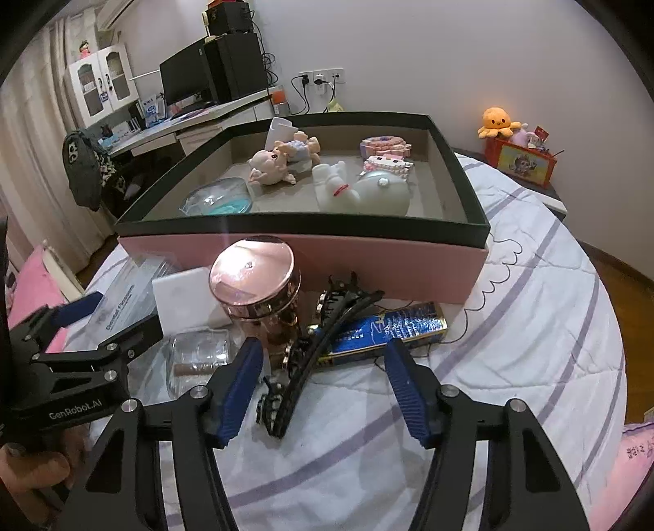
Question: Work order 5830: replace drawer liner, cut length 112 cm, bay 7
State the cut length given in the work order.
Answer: 112 cm

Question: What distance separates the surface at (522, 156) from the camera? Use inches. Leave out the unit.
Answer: 28.4

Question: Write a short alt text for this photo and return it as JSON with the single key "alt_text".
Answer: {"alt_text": "Black gripper jaws with blue tips in front of a box of small figurines on a white and purple striped cloth"}

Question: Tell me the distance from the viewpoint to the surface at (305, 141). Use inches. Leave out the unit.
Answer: 9.9

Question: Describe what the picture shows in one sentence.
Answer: Black gripper arms reach toward a cluttered striped cloth holding a pink-sided box of figurines, a shiny pink jar, a black hair clip and a blue and yellow package, with a desk and speakers behind.

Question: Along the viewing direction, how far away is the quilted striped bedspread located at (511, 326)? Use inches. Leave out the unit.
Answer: 4.8

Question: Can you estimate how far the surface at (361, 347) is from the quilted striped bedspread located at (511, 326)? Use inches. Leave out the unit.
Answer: 3.8

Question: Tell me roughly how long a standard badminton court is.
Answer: A standard badminton court is about 13.4 metres long.

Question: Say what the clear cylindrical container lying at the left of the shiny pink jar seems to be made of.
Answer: Clear plastic

